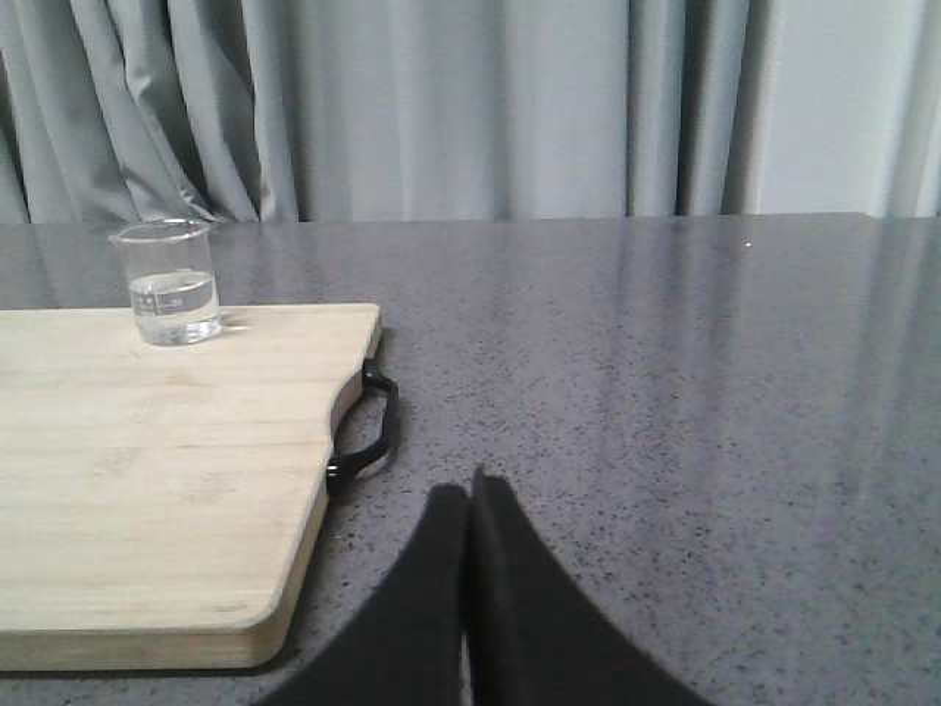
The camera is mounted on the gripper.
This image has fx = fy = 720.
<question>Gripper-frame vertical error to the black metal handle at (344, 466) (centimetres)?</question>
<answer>Down by 8.0 cm</answer>
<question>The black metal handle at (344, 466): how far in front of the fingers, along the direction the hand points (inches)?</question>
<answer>6.1 in</answer>
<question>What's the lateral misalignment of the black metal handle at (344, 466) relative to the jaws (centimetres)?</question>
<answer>Left by 5.1 cm</answer>
